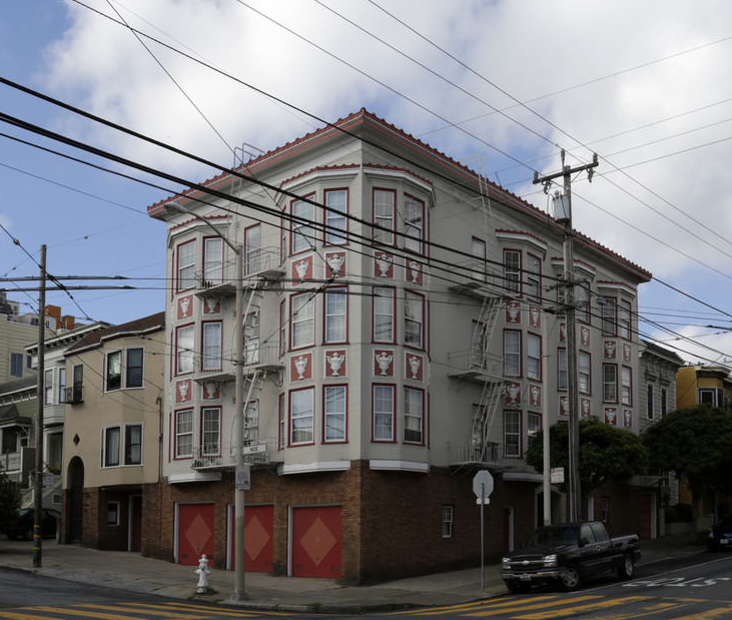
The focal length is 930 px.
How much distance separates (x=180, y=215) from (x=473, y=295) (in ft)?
37.9

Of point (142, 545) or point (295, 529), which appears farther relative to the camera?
point (142, 545)

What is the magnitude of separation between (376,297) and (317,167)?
448 cm

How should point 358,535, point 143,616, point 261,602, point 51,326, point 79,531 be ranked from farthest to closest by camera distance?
point 51,326 → point 79,531 → point 358,535 → point 261,602 → point 143,616

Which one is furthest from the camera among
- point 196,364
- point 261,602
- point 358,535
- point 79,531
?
point 79,531

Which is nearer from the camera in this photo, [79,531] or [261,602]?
[261,602]

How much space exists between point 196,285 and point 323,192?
23.2 feet

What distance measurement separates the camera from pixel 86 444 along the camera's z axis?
39.9 metres

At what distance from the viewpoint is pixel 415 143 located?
3007 centimetres

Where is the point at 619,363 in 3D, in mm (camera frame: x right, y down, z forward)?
(11305, 2366, 41317)

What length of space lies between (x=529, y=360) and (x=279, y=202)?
37.6 feet

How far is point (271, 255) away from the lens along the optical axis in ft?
102

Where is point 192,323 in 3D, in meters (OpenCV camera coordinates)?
(-6.27, 0.47, 33.65)

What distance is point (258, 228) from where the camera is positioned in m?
32.5

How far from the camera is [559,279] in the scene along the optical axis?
2623 centimetres

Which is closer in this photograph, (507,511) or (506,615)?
(506,615)

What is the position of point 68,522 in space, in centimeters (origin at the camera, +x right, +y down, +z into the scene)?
(-1291, 921, 4042)

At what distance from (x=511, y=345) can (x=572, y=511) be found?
924 centimetres

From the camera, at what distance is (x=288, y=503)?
29.1 m

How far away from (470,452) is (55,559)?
49.6ft

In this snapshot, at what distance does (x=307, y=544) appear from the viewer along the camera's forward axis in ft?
93.9

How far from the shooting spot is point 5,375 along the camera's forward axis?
188 ft

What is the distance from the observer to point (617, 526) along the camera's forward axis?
40.6 metres
